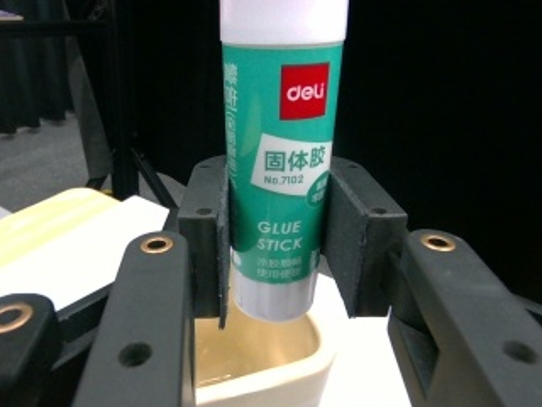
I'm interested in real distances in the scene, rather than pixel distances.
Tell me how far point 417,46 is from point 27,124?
2.215m

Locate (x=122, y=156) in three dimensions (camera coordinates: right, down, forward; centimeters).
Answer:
(-55.1, -17.3, 133.5)

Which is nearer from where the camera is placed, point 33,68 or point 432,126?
point 432,126

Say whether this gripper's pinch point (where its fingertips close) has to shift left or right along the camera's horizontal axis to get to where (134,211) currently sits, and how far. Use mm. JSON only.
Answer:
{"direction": "left", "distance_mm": 149}

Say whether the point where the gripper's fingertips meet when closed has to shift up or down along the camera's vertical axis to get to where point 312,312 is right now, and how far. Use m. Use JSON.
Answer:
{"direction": "down", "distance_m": 0.052}

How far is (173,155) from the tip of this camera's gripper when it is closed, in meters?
1.314

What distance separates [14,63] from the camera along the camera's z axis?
192.1 centimetres

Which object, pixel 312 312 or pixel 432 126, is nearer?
pixel 312 312

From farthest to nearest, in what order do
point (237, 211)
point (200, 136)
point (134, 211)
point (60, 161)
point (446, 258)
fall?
point (60, 161), point (200, 136), point (134, 211), point (237, 211), point (446, 258)

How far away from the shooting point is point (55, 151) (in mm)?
1940

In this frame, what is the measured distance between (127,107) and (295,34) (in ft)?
4.416

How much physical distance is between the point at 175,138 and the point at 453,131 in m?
0.936

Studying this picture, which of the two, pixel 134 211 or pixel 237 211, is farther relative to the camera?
pixel 134 211

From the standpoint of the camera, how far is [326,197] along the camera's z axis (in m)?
0.096

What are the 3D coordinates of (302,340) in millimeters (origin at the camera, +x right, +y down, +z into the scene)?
(14, 63, 171)

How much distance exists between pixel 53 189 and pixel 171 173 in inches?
25.54

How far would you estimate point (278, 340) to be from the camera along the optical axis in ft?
0.657

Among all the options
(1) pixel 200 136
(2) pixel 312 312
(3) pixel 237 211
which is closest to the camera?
(3) pixel 237 211

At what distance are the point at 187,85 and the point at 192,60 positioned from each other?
8.7 cm

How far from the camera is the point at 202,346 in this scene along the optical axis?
22.1cm

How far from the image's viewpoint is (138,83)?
1297 millimetres

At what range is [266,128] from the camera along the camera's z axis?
7.7 cm

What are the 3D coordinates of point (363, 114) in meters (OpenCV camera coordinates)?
(0.192, -0.186, 0.781)

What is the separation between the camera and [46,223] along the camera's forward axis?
386mm

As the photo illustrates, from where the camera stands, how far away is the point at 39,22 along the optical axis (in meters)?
0.998

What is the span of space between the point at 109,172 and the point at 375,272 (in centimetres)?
142.7

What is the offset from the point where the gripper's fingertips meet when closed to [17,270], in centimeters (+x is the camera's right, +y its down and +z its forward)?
(-21.5, 6.2, 19.2)
